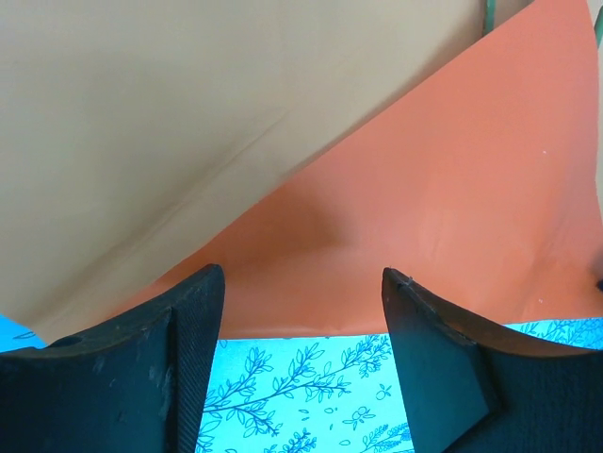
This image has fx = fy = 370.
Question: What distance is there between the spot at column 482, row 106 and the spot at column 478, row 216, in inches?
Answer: ~2.3 in

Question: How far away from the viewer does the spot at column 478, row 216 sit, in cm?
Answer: ~20.3 cm

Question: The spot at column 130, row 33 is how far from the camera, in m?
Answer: ~0.128 m

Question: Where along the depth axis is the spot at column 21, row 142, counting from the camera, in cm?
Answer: ~12.2 cm

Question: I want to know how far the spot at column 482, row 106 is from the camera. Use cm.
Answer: ~19.2 cm

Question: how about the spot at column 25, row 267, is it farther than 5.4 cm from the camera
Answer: Yes

